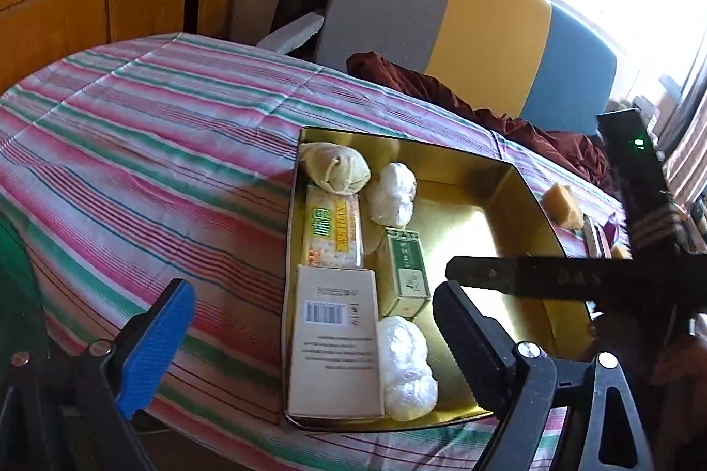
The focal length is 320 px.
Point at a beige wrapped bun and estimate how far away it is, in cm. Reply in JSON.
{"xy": [334, 167], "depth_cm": 27.4}
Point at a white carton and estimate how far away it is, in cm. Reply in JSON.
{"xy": [334, 347], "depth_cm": 15.9}
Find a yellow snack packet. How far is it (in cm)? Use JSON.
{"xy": [332, 231], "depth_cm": 26.3}
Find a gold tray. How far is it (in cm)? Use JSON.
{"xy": [530, 200], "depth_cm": 30.7}
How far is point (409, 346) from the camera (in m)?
0.18
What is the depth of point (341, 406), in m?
0.13
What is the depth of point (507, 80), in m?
0.88
